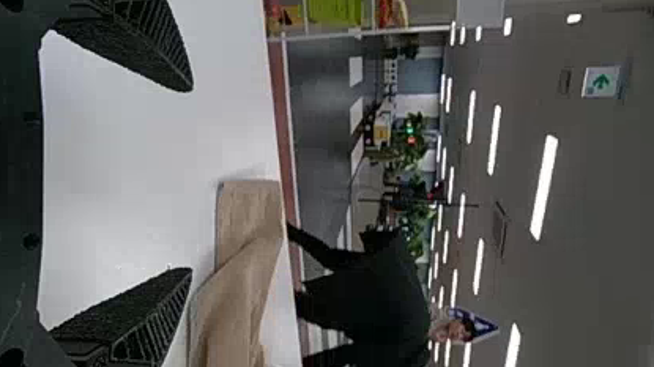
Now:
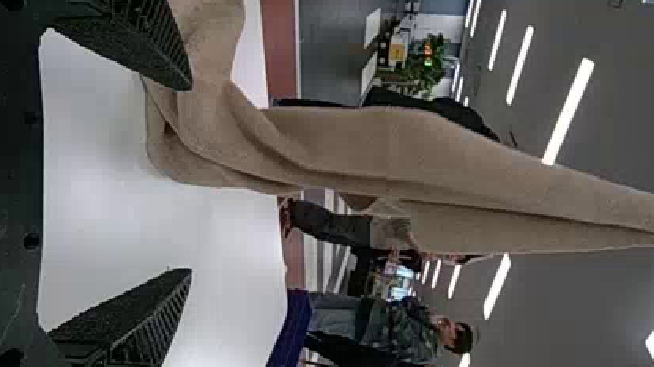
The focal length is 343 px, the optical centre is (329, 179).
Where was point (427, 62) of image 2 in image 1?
[410, 139]
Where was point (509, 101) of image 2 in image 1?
[490, 172]
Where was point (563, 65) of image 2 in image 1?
[532, 140]
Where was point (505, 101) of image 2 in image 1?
[486, 172]
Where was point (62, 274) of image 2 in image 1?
out of view
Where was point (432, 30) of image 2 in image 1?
[411, 109]
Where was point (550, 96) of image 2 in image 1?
[526, 168]
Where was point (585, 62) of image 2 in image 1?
[550, 138]
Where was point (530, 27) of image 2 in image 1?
[497, 106]
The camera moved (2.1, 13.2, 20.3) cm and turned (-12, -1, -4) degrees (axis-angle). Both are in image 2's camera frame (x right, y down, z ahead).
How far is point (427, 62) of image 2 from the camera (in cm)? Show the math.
Match in image 1: (410, 139)
Lens distortion: small
Without the rotation = (410, 139) rotated by (12, 1, 4) degrees = (426, 69)
Disparity in y = 69 - 62 = 7 px, too small to triangulate
Depth ≈ 855.0 cm
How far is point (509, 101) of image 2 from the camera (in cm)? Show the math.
Match in image 1: (490, 172)
Lens distortion: small
Without the rotation = (490, 172) rotated by (12, 1, 4) degrees = (504, 110)
Disparity in y = 110 - 101 = 9 px, too small to triangulate
Depth ≈ 591.9 cm
